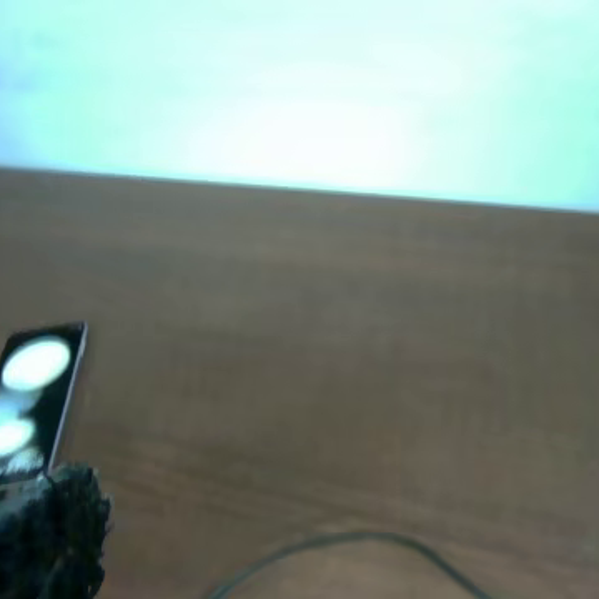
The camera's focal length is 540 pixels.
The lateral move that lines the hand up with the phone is 0.272 metres left.
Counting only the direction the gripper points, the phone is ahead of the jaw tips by 0.260 metres.
